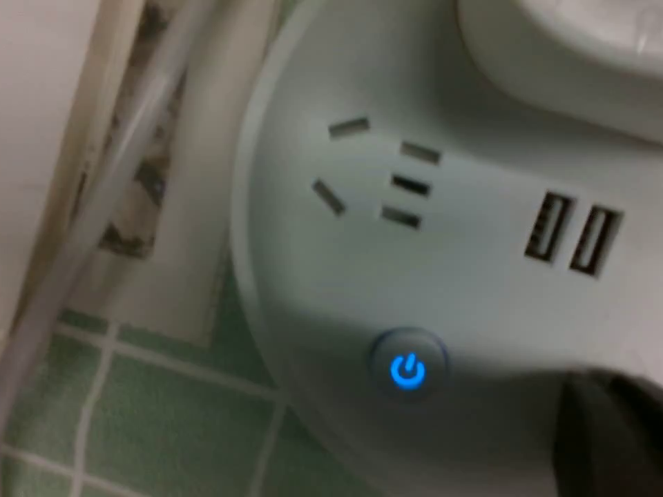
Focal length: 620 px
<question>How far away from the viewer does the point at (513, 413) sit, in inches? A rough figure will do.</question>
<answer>~5 inches.</answer>
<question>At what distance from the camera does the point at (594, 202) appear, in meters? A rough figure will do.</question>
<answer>~0.11 meters.</answer>
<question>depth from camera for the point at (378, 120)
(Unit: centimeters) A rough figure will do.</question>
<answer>~12 centimeters.</answer>
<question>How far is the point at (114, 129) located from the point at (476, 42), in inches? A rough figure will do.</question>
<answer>~3 inches.</answer>
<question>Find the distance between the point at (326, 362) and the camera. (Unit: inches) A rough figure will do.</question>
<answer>~5 inches.</answer>
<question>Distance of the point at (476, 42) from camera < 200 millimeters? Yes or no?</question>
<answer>Yes.</answer>
